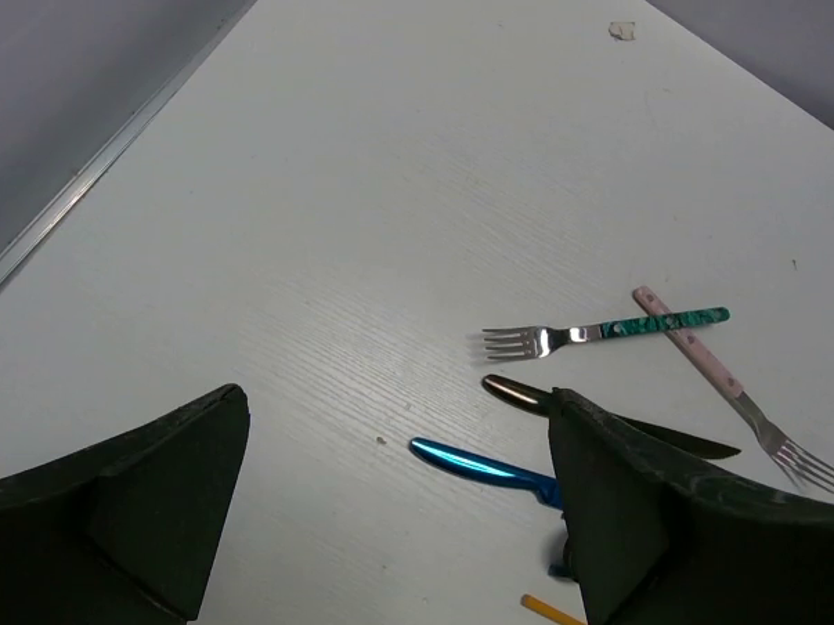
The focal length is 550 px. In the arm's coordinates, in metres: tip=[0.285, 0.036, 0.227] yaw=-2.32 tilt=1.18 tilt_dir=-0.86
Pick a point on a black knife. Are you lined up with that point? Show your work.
Black knife: pixel (513, 393)
Spot straight below the gripper: (319, 452)
Gap right in the picture ≈ 0.133 m
Gap up in the picture ≈ 0.043 m
Picture right, in the arm's axes = (cos(yaw), sin(yaw)) = (cos(-2.32), sin(-2.32)) = (-0.681, -0.732)
Picture up, in the arm's axes = (-sin(yaw), cos(yaw)) = (0.732, -0.681)
Move = gap right · picture right + gap up · picture up = 0.133 · (-0.681, -0.732) + 0.043 · (0.732, -0.681) = (-0.059, -0.127) m
New position = tip + move = (0.285, 0.036) + (-0.059, -0.127) = (0.226, -0.091) m
Length of the move = √((-0.059)² + (-0.127)²) = 0.140 m
Lined up (within 0.02 m)? 0.140 ≥ 0.02, so no
